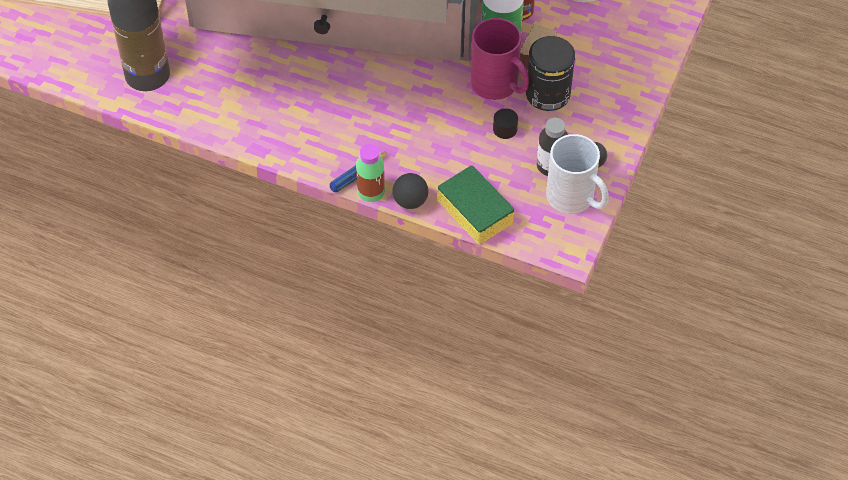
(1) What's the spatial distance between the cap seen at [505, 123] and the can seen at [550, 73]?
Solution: About 0.11 m
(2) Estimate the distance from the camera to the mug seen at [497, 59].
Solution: About 2.69 m
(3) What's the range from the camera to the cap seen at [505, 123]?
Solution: About 2.72 m
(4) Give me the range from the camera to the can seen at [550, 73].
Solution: About 2.68 m
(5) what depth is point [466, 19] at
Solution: About 2.74 m
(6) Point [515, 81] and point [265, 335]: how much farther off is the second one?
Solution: About 0.57 m
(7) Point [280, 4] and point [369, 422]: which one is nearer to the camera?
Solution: Point [280, 4]
